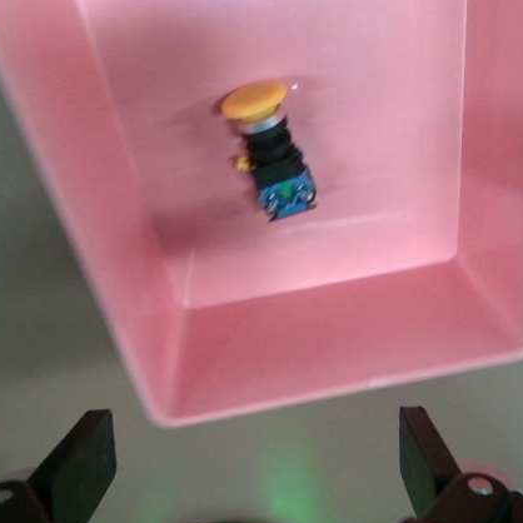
How far do I need to slide sideways to line up with the pink bin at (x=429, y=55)?
=> With respect to the gripper tips, the lateral displacement of the pink bin is 3.8 inches right.
Robot, how far up or down in your own frame do you need to shift to line up with the pink bin?
=> According to the wrist camera, the pink bin sits relative to the claw's center line at 6.1 inches up.
How much approach distance remains between the fingertips and the pink bin?
=> Depth-wise, along the approach, the pink bin lies in front of the fingers by 5.7 inches.
